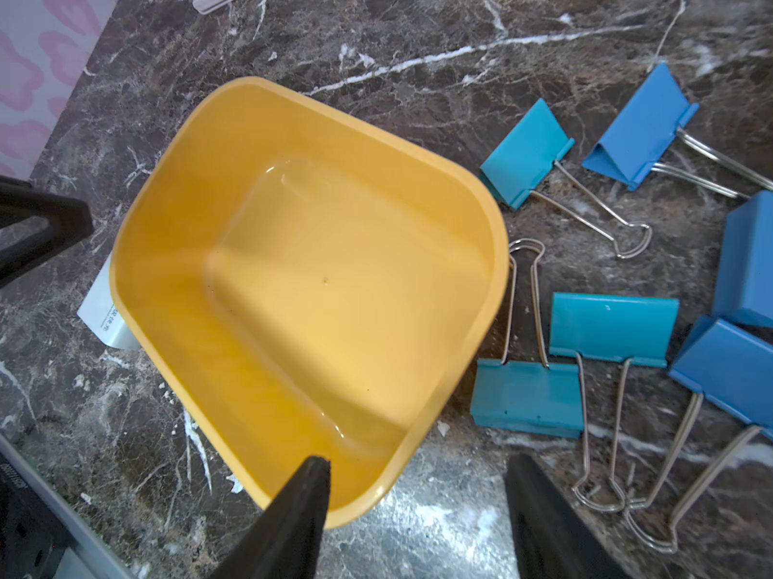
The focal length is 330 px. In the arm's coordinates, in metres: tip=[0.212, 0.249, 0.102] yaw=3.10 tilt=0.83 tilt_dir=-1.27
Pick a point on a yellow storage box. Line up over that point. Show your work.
Yellow storage box: at (172, 250)
Going straight down, the gripper lands at: (472, 442)
Gap right in the image: about -0.211 m
Gap up in the image: about 0.116 m
Image right, in the arm's axes = (cos(yaw), sin(yaw)) = (cos(3.10), sin(3.10)) = (-0.999, 0.042)
Image up, in the arm's axes = (-sin(yaw), cos(yaw)) = (-0.042, -0.999)
Move = gap right * image right + gap up * image up = -0.211 * (-0.999, 0.042) + 0.116 * (-0.042, -0.999) = (0.206, -0.125) m
Goal = tip + move = (0.212, 0.249) + (0.206, -0.125) = (0.418, 0.124) m
Length of the move = sqrt(0.206^2 + (-0.125)^2) = 0.241 m
Already lined up (within 0.02 m)? 0.241 >= 0.02, so no
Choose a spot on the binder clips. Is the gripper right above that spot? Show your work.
Binder clips: at (615, 326)
Going straight down, the gripper lands at: (472, 442)
Gap right in the image: about 0.073 m
Gap up in the image: about 0.052 m
Image right, in the arm's axes = (cos(yaw), sin(yaw)) = (cos(3.10), sin(3.10)) = (-0.999, 0.042)
Image up, in the arm's axes = (-sin(yaw), cos(yaw)) = (-0.042, -0.999)
Move = gap right * image right + gap up * image up = 0.073 * (-0.999, 0.042) + 0.052 * (-0.042, -0.999) = (-0.075, -0.049) m
Goal = tip + move = (0.212, 0.249) + (-0.075, -0.049) = (0.137, 0.200) m
Length of the move = sqrt((-0.075)^2 + (-0.049)^2) = 0.090 m
Lined up (within 0.02 m)? 0.090 >= 0.02, so no
